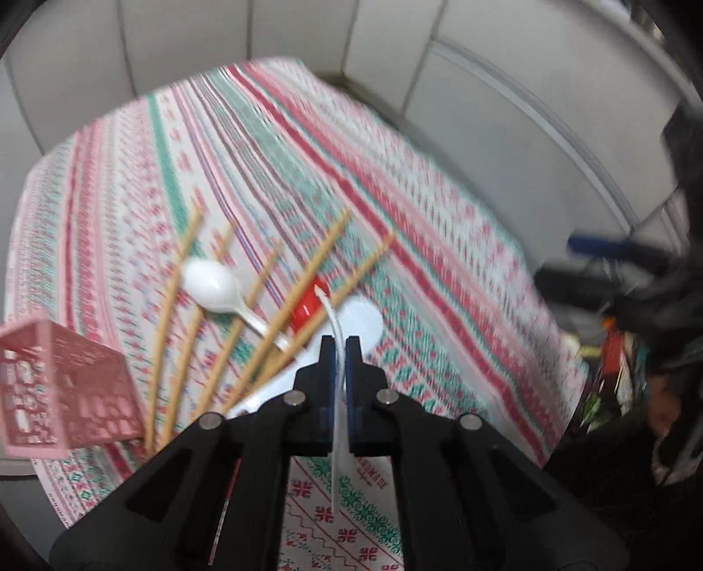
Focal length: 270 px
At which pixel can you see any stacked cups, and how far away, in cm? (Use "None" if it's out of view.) None
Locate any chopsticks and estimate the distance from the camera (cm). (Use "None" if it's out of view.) x=235, y=334, 19.4cm
